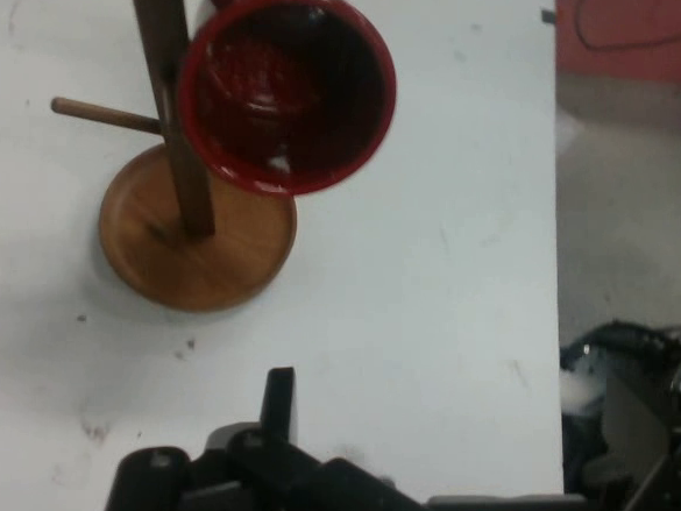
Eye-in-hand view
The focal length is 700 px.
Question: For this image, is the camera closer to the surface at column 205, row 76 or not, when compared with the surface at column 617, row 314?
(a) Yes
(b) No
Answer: (a) Yes

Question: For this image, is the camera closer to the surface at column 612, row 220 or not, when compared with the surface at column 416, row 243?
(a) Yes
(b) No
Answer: (b) No

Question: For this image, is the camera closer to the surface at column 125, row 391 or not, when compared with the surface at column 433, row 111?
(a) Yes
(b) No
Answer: (a) Yes

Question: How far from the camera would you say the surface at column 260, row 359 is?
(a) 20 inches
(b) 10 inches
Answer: (a) 20 inches

